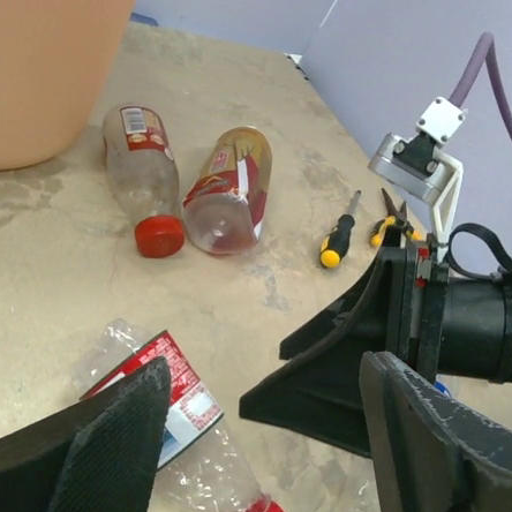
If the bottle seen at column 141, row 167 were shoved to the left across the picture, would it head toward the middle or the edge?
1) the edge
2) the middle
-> 1)
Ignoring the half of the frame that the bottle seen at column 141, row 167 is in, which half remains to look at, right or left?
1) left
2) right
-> 2)
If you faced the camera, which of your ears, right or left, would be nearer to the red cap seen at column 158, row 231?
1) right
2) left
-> 1)
